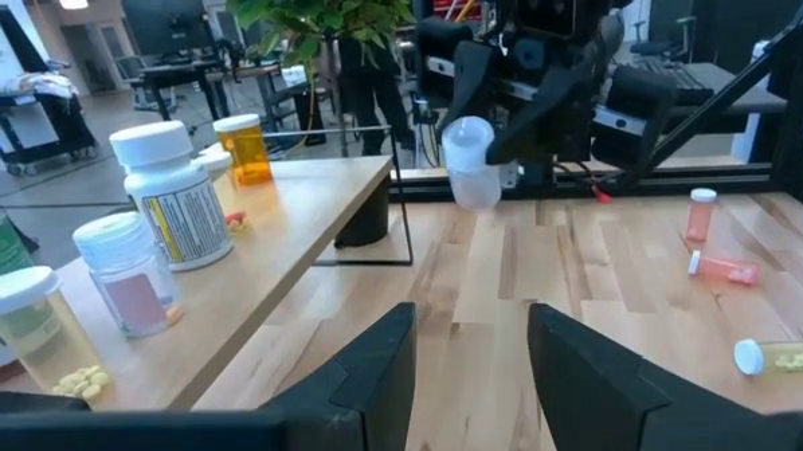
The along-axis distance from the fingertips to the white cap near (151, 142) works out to 6.6 in.
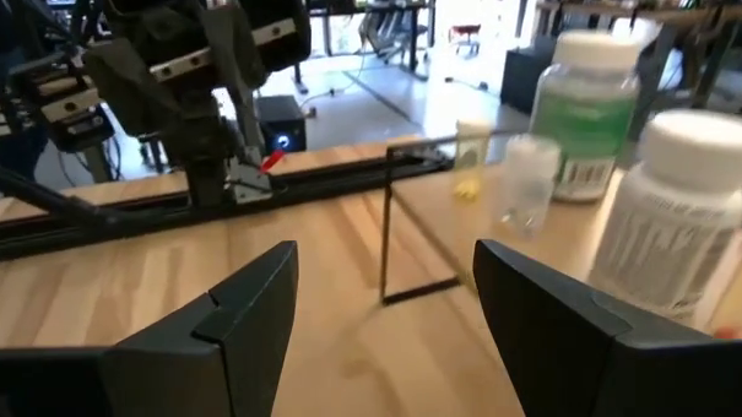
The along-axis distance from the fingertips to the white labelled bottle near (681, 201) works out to 2.6 in.
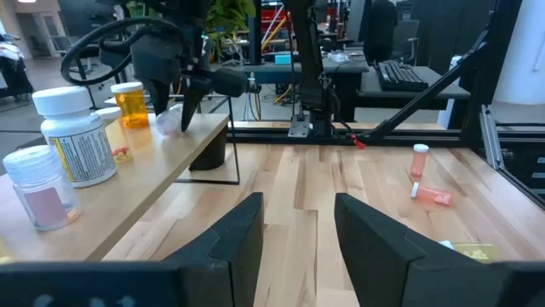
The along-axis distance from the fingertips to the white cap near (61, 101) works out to 5.8 in.
